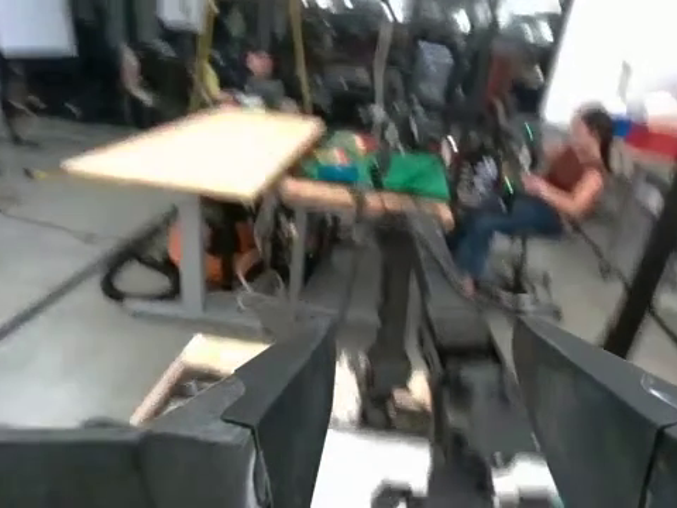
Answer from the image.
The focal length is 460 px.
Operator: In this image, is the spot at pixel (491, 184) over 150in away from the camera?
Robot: no
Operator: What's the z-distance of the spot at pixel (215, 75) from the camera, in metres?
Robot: That's 4.208m.
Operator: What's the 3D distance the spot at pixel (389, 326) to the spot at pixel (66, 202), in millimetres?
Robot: It's about 3918mm.
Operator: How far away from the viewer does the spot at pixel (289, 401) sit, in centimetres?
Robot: About 7.2cm.
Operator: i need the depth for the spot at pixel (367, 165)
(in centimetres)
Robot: Estimated at 234.7cm.
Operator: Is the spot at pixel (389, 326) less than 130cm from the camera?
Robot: yes
